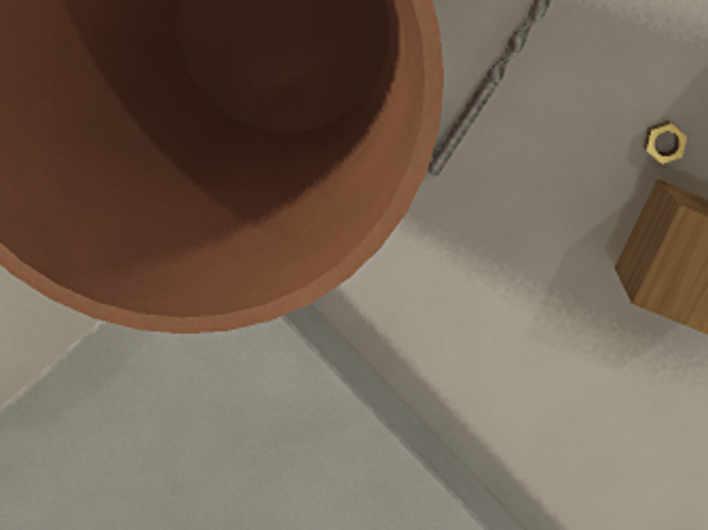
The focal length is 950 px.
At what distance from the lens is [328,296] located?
0.272 metres

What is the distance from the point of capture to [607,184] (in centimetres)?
25.3

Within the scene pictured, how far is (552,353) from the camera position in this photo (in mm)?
270

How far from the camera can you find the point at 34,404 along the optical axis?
0.882 ft

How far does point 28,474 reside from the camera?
0.276 meters

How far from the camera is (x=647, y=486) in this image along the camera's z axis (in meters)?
0.280

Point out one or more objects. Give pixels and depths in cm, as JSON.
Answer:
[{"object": "cup", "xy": [168, 58], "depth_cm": 24.3}, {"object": "nut", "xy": [671, 153], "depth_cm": 24.5}, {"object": "cube", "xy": [696, 260], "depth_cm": 22.9}]

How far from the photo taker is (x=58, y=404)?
10.56 inches

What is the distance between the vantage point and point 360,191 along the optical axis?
0.182 meters
